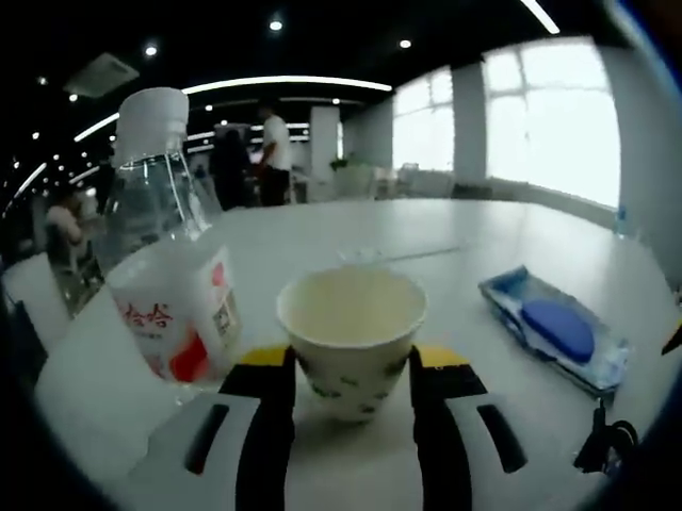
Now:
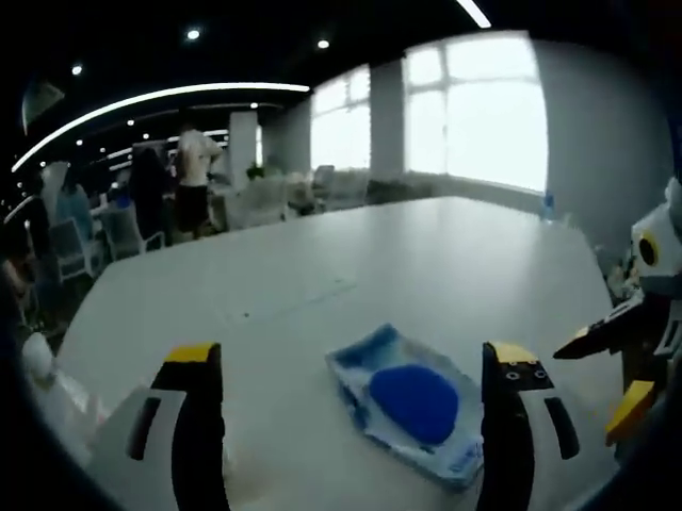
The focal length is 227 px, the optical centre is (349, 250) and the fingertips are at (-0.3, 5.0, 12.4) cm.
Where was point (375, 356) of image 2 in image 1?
[517, 289]
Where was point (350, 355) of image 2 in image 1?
[498, 283]
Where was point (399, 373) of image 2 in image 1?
[541, 303]
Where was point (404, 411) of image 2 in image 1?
[555, 332]
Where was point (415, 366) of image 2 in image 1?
[551, 302]
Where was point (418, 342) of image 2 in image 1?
[548, 284]
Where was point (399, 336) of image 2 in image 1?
[532, 277]
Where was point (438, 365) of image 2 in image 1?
[569, 304]
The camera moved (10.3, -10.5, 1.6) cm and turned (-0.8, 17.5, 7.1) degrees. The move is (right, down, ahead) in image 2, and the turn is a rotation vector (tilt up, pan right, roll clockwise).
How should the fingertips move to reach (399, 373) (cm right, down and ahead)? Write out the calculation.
Match in image 1: (541, 303)
Lens distortion: too large to triangulate
Estimated depth ≈ 22.6 cm
Right of the camera ≈ 5.6 cm
Down from the camera ≈ 14.0 cm
From the fingertips = (right, down, depth) − fingertips = (5.6, 14.0, 22.6) − (-0.3, 5.0, 12.4) = (5.9, 9.0, 10.2) cm
Between the fingers? no
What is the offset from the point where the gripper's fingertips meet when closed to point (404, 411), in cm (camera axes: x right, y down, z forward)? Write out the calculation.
Match in image 1: (555, 332)
Lens distortion: too large to triangulate
Estimated depth ≈ 18.0 cm
Right of the camera ≈ 5.5 cm
Down from the camera ≈ 16.2 cm
From the fingertips = (right, down, depth) − fingertips = (5.5, 16.2, 18.0) − (-0.3, 5.0, 12.4) = (5.8, 11.2, 5.6) cm
Between the fingers? no
